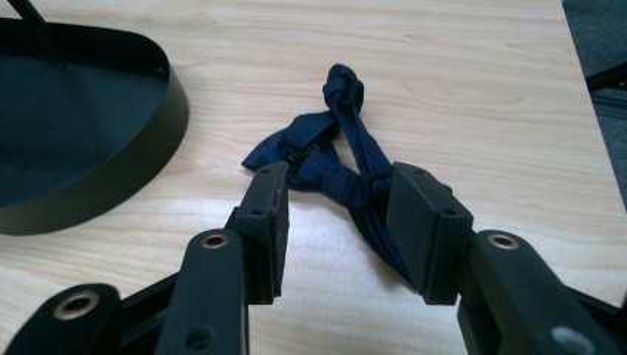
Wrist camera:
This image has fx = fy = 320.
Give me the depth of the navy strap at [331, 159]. Its depth is about 169 mm.
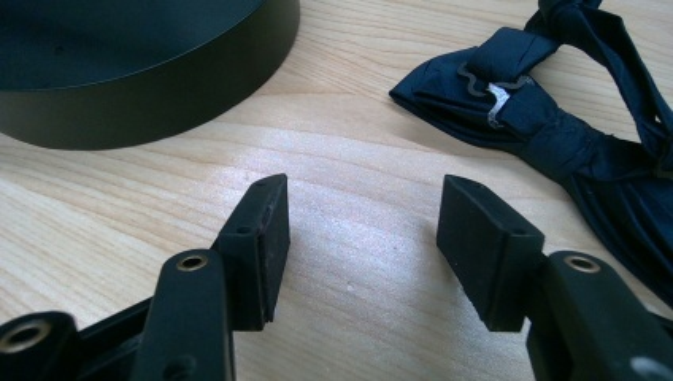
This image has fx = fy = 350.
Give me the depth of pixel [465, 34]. Its depth is about 159 mm.
